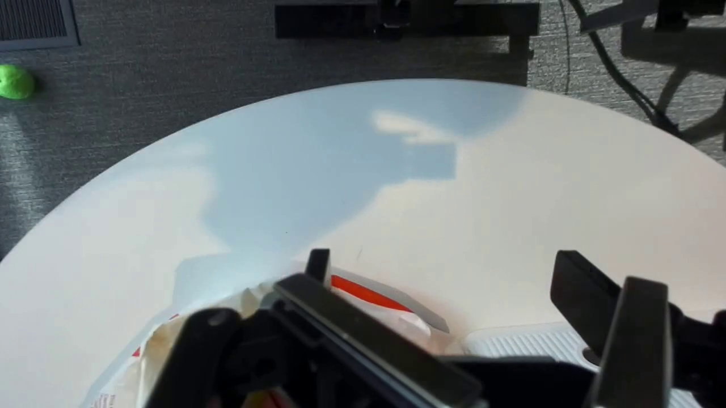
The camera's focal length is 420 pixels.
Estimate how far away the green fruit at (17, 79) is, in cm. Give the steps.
Real size: about 7.9 cm
Edges: (17, 67), (17, 99)
Size in pixels = 99 - 67 = 32 px
Depth = focal length * real size / size in pixels = 420 * 7.9 / 32 = 103.7 cm
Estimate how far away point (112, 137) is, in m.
1.135
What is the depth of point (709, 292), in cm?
38.3
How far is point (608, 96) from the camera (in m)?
1.100
